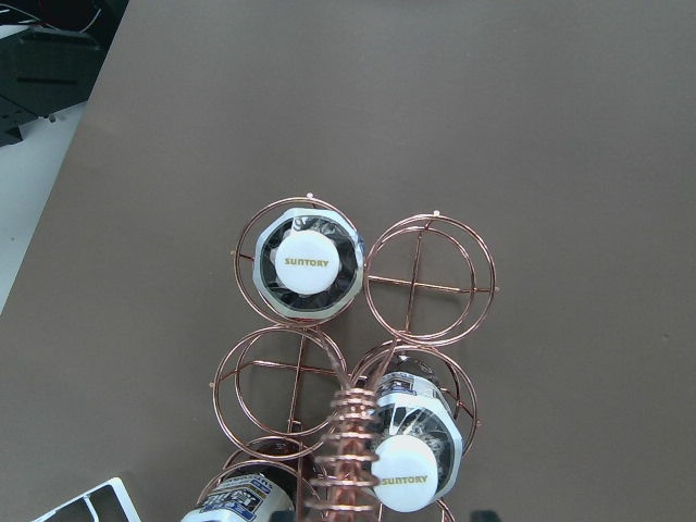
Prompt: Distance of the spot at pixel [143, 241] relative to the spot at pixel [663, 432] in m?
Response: around 0.486 metres

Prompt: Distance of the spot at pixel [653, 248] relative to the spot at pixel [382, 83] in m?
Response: around 0.282 metres

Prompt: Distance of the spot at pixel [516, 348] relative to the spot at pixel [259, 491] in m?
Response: around 0.248 metres

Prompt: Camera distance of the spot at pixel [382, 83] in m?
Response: around 0.463 metres

